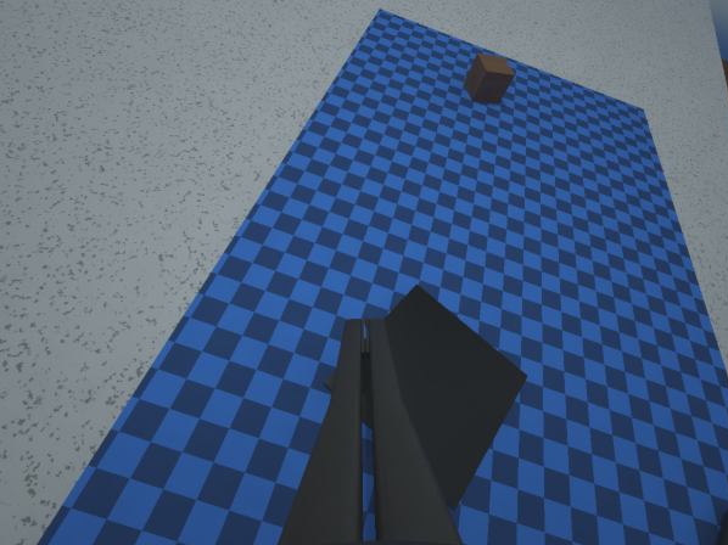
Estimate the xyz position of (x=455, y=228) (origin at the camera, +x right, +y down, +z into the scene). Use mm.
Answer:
(58, -28, 220)

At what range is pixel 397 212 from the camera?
0.217m

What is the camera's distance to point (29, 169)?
183mm

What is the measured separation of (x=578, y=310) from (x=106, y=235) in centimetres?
25.8

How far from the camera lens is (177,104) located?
229mm

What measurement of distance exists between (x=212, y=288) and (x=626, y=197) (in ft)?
1.008

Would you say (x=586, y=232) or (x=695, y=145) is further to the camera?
(x=695, y=145)

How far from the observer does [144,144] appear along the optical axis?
0.679 ft

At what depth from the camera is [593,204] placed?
26.1 cm

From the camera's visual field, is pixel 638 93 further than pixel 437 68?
Yes

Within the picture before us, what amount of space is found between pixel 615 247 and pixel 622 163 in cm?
10.8

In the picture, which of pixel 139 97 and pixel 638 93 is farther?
pixel 638 93

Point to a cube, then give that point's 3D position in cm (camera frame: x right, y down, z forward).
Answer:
[488,78], at (10.2, -15.9, 28.4)

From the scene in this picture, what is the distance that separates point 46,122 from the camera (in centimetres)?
20.1

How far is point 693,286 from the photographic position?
0.237 meters

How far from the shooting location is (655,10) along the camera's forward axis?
0.559 m

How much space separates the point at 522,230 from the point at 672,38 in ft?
1.779

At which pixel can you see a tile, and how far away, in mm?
[446,387], 164 mm

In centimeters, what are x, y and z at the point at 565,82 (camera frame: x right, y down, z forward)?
(20.8, -19.6, 35.7)
